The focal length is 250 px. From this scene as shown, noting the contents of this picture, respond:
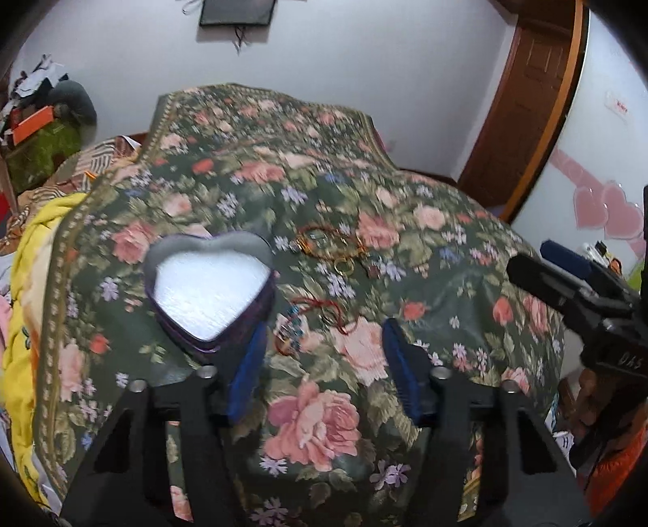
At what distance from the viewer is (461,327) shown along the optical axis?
0.625 ft

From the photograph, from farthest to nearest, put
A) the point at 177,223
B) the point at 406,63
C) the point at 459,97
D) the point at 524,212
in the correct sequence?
the point at 459,97
the point at 406,63
the point at 524,212
the point at 177,223

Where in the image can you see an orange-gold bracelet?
(332, 243)

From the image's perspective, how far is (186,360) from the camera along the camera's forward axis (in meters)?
0.136

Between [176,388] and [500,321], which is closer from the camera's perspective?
[176,388]

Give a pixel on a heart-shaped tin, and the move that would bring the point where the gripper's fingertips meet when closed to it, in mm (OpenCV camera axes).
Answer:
[211, 292], offset (-77, -14, 26)

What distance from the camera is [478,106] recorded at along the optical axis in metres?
1.580

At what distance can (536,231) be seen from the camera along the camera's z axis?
3.009 ft

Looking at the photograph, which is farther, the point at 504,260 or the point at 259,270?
the point at 504,260

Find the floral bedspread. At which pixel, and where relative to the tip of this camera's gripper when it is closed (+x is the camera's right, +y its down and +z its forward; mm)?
[316,413], offset (-5, 60, 4)

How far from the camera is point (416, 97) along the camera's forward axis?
1.471m

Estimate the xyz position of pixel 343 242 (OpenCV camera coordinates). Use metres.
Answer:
(0.020, -0.020, 0.264)

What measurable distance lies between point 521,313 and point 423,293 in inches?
4.22

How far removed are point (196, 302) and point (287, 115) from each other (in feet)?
2.334

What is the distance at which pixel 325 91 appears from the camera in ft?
4.339

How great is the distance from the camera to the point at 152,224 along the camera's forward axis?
0.209 meters

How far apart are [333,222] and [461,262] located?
14.4cm

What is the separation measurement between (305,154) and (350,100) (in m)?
1.394

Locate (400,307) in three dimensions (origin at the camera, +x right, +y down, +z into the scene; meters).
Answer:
(0.067, 0.041, 0.214)

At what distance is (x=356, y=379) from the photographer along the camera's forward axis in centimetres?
16.1
